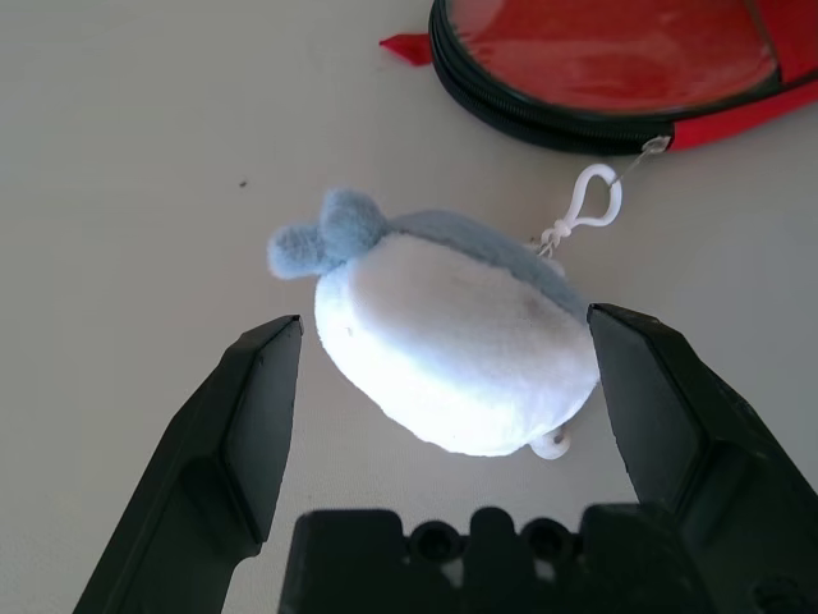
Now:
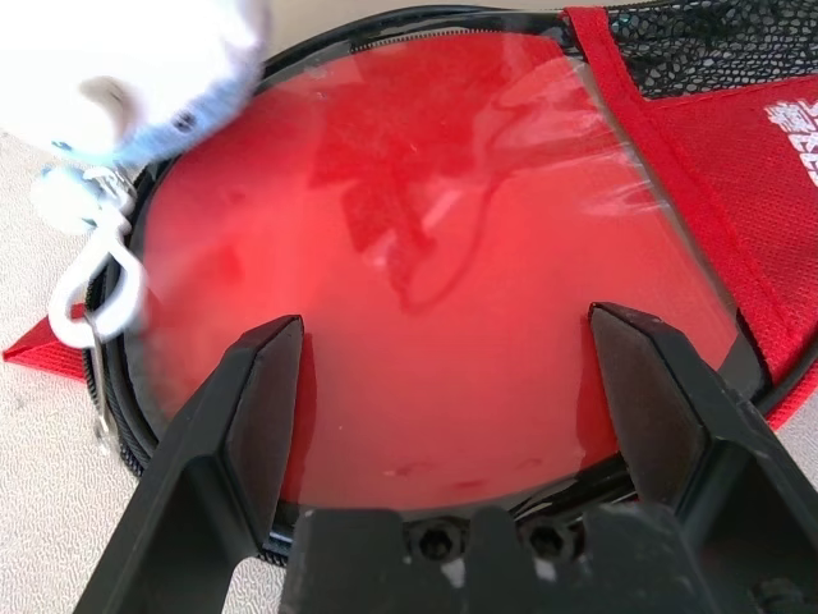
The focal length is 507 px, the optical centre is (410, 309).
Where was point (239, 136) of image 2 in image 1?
out of view
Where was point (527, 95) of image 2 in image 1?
out of view
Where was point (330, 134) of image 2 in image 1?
out of view
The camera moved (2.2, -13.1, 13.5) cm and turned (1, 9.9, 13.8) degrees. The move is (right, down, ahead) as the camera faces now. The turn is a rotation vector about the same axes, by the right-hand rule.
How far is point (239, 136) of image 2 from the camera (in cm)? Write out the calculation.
In image 1: out of view, so can't triangulate
Estimated depth ≈ 17.3 cm
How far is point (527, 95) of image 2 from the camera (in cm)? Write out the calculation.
In image 1: out of view, so can't triangulate
Estimated depth ≈ 16.5 cm
